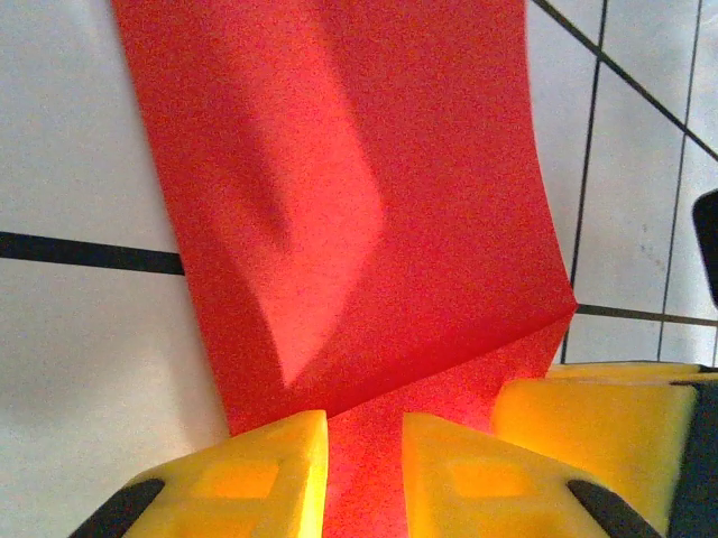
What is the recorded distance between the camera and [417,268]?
11.4 centimetres

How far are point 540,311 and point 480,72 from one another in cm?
8.1

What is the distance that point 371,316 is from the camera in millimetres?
106

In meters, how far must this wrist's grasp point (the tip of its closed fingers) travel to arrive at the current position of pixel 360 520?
0.03

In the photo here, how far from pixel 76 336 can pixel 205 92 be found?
0.05 metres

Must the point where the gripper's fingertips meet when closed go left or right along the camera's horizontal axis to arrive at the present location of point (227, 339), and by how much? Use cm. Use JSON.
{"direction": "left", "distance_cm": 2.7}

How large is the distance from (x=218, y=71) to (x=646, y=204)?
207 millimetres

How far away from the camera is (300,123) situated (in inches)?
3.57

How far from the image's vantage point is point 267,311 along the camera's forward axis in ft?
0.29

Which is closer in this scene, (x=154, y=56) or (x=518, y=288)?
(x=154, y=56)

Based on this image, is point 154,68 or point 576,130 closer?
point 154,68

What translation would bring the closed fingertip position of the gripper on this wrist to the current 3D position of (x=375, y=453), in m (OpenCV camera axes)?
(0.003, 0.010, 0.015)

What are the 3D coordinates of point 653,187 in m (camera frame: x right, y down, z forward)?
(0.144, -0.041, 0.213)

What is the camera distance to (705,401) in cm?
8.5

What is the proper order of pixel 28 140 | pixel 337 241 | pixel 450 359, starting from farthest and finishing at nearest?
pixel 450 359 > pixel 337 241 > pixel 28 140

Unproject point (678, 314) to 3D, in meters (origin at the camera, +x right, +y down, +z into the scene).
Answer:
(0.179, 0.024, 0.246)

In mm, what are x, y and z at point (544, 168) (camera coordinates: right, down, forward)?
(65, -36, 154)

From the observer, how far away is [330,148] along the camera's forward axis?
96 mm

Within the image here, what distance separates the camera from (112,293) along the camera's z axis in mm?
76

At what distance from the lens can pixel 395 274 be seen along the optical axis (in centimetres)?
11.0

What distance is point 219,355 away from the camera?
0.09 metres

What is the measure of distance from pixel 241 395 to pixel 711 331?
32.1 centimetres

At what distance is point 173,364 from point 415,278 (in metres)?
0.06

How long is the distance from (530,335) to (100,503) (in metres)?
0.13

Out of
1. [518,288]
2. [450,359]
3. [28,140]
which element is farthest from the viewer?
[518,288]

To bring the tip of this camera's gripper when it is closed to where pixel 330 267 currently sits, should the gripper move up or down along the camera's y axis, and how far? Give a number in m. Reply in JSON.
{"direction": "up", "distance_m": 0.035}

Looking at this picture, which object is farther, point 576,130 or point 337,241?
point 576,130
